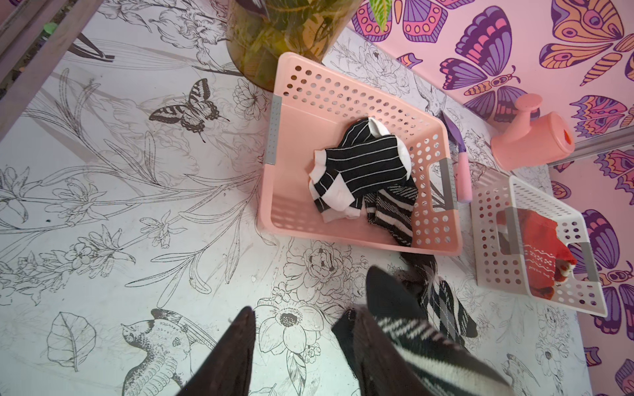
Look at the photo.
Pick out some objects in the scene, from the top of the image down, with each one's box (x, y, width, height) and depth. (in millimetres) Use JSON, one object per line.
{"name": "glass vase", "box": [227, 0, 134, 91], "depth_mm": 252}
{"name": "pink plastic basket", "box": [259, 52, 203, 203], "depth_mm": 350}
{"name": "pink watering can", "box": [491, 94, 84, 77], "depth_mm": 490}
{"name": "purple garden trowel", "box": [441, 112, 31, 91], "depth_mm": 461}
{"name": "white plastic basket", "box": [471, 170, 136, 147], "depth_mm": 444}
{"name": "red cloth", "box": [497, 209, 80, 90], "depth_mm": 416}

